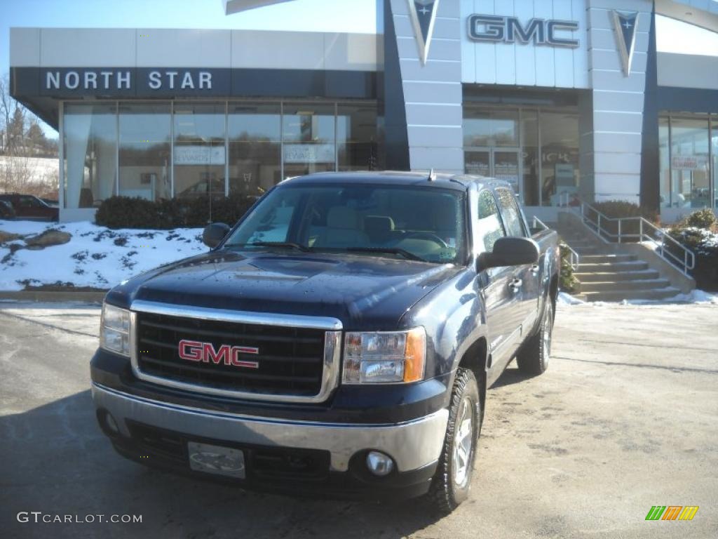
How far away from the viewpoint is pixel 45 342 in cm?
784

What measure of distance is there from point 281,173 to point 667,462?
18280mm

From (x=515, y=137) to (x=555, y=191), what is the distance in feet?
7.70

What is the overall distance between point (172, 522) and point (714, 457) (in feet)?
11.6

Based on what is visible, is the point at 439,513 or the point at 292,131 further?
the point at 292,131

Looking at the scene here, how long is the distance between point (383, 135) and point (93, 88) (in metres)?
8.41

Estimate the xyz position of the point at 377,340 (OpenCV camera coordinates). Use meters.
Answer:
(0.08, 0.31, 2.99)

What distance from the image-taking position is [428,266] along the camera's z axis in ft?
12.7

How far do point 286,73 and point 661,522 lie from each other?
18.0m

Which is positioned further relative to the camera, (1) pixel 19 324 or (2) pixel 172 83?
(2) pixel 172 83

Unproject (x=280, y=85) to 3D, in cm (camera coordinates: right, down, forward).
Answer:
(-229, -539, 1977)

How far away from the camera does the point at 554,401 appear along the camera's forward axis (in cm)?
591

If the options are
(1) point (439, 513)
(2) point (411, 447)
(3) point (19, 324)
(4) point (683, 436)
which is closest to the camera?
(2) point (411, 447)

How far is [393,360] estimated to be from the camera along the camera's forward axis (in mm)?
3006

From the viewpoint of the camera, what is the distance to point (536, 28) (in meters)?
19.5

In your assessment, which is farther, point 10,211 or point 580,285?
point 10,211

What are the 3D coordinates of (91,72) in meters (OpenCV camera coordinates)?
(-7.62, -5.60, 19.23)

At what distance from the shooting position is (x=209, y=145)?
21453mm

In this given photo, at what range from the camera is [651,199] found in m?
20.5

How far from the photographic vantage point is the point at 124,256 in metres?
14.3

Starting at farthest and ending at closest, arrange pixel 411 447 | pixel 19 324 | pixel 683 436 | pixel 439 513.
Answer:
pixel 19 324
pixel 683 436
pixel 439 513
pixel 411 447

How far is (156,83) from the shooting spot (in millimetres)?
19328

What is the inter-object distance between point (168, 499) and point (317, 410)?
1286 mm
